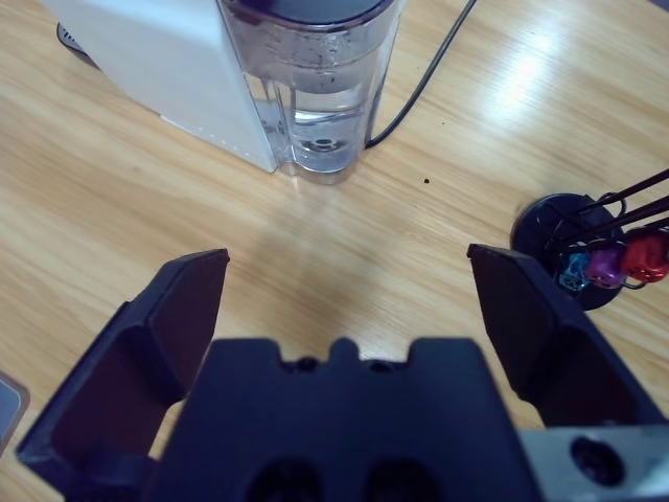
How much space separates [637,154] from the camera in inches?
12.29

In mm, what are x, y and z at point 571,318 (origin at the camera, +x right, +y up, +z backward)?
(53, -12, -72)

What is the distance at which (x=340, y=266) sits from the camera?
28.2 cm

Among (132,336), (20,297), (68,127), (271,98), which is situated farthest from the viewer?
(68,127)

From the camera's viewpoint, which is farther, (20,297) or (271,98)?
(20,297)

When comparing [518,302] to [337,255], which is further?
[337,255]

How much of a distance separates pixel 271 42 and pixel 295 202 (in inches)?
6.09

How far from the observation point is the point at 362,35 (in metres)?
0.14

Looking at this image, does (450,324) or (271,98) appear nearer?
(271,98)

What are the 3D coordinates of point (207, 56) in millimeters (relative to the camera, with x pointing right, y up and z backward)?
(-72, 112, -164)

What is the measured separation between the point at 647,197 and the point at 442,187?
21.1cm

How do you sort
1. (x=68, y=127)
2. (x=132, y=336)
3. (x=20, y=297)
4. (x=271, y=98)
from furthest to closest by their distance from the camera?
(x=68, y=127) > (x=20, y=297) > (x=271, y=98) > (x=132, y=336)

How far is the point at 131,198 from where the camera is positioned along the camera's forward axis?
283mm

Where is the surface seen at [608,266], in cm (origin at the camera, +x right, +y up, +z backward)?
(18.7, 0.0, -21.6)

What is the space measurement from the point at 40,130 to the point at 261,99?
0.26m

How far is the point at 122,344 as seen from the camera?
2.67 inches

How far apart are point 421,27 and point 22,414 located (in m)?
0.52

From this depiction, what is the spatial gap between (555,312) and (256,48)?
16.8 cm

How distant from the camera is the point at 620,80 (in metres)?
0.33

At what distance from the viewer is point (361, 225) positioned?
289 millimetres

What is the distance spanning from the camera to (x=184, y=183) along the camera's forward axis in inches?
11.34

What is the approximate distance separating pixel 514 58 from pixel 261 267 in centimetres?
34.0

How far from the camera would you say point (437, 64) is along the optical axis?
0.31 metres
